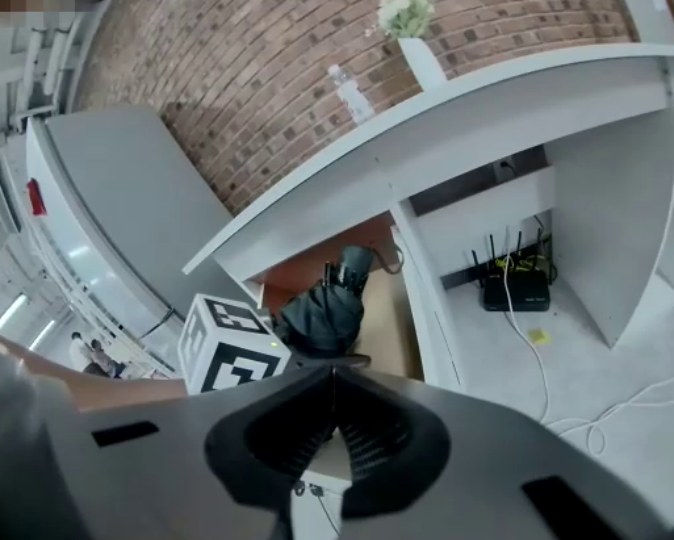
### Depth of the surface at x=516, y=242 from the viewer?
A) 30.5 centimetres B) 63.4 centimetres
B

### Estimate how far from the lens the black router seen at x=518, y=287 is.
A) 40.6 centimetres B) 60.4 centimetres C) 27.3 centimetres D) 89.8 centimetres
B

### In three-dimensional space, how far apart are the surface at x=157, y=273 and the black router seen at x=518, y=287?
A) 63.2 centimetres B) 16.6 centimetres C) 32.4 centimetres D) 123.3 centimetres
D

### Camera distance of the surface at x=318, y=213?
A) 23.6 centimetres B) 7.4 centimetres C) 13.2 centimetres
A

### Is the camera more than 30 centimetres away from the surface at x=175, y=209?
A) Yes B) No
A

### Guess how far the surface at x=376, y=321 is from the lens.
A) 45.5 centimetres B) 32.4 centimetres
B

